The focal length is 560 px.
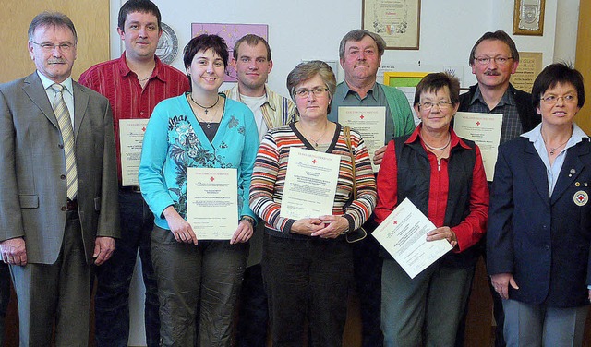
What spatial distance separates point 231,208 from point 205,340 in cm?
61

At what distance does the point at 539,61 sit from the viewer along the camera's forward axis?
12.7 ft

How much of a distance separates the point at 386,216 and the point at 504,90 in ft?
3.23

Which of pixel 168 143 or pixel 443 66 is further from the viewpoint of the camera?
pixel 443 66

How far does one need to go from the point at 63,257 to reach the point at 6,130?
23.8 inches

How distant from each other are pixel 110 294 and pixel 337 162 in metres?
1.51

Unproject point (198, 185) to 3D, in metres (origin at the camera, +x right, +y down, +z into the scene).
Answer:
(-0.43, 0.05, 2.47)

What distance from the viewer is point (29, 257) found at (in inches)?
96.0

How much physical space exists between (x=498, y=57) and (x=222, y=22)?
1.76 m

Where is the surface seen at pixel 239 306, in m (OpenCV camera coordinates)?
(-0.32, 0.75, 3.19)

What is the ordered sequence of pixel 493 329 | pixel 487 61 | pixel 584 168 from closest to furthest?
pixel 584 168
pixel 487 61
pixel 493 329

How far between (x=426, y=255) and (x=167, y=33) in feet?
7.27

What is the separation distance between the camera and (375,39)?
301 centimetres

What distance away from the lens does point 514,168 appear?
96.0 inches

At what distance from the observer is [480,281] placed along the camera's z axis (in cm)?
342

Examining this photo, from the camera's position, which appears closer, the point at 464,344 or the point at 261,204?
the point at 261,204

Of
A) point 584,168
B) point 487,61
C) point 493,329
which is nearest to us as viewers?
point 584,168

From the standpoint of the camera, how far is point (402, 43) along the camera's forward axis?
3838 millimetres

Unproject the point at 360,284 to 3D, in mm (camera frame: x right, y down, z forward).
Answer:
(353, 604, 3066)

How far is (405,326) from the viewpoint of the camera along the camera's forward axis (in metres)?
2.58

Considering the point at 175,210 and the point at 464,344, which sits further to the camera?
the point at 464,344

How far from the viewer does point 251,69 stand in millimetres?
2979

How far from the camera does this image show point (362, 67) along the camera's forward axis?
2.94 m
